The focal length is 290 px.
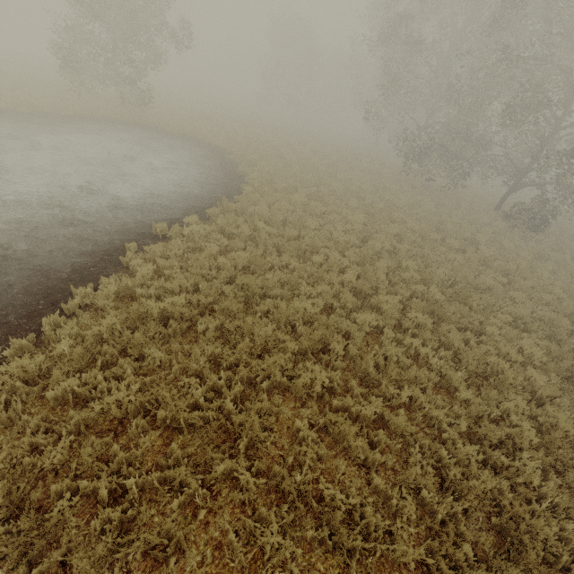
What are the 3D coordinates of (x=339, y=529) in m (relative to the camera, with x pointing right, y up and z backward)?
(0.70, -3.25, -3.84)

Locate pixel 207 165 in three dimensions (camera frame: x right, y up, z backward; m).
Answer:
(-4.62, 7.08, -16.72)

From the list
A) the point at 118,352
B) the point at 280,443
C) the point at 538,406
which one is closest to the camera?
the point at 280,443

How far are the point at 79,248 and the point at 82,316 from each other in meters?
2.96

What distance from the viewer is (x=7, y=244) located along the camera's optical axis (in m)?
7.35

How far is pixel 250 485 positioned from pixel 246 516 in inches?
15.7

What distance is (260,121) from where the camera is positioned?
33.0 meters

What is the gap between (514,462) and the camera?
5.11 m

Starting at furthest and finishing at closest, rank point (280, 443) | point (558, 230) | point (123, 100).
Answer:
point (123, 100) > point (558, 230) > point (280, 443)

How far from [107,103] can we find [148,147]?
9612 mm

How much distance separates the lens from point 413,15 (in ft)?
62.1

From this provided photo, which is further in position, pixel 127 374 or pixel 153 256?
pixel 153 256

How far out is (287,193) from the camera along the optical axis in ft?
47.9

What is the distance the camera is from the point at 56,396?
14.5 ft

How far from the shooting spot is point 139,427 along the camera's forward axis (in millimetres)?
4289

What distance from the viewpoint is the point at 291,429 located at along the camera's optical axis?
498 cm

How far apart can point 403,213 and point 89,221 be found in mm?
14580

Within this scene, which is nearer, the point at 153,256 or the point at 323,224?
the point at 153,256

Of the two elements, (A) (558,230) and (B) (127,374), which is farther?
(A) (558,230)

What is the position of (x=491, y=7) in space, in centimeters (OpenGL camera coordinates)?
(1021, 1392, -1430)

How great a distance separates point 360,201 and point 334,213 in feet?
13.2
